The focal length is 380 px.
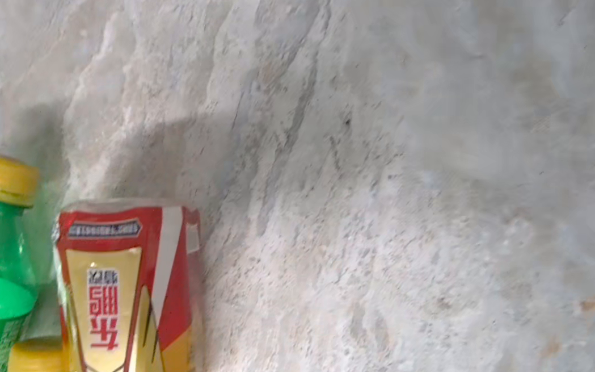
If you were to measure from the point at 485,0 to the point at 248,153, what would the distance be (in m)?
0.137

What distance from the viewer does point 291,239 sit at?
199mm

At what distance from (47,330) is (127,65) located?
0.470 ft

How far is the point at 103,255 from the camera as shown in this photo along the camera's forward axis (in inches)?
5.38

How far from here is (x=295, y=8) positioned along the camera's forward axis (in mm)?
209

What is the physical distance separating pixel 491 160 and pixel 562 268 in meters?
0.057

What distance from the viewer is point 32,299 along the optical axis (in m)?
0.162

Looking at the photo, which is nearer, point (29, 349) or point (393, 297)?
point (29, 349)

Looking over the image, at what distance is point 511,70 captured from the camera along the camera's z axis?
0.215m

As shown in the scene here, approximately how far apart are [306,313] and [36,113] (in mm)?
179

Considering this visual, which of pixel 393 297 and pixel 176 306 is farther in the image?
pixel 393 297

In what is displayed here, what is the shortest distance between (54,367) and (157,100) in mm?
132

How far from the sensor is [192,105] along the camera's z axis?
200mm

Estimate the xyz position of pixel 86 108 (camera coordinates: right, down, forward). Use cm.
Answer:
(-11.7, -4.0, 19.5)

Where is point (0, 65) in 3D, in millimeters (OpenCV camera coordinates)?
(-170, -66, 192)

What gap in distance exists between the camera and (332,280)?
19.9 centimetres

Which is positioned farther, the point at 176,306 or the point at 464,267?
the point at 464,267

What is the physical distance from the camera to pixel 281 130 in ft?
0.666

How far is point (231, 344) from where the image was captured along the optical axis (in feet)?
0.631

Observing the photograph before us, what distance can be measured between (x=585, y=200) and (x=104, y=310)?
22.3 centimetres

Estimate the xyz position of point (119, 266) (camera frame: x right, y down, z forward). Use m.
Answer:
(-0.068, 0.029, 0.136)
